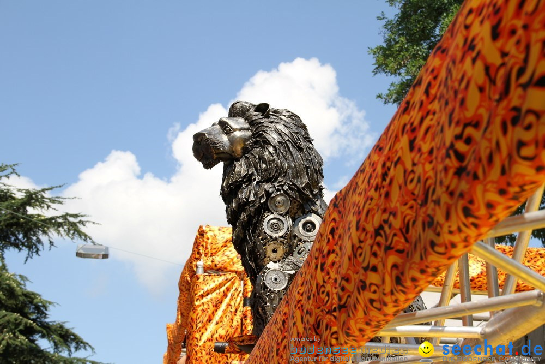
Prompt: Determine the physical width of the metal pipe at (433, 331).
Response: 0.05 m

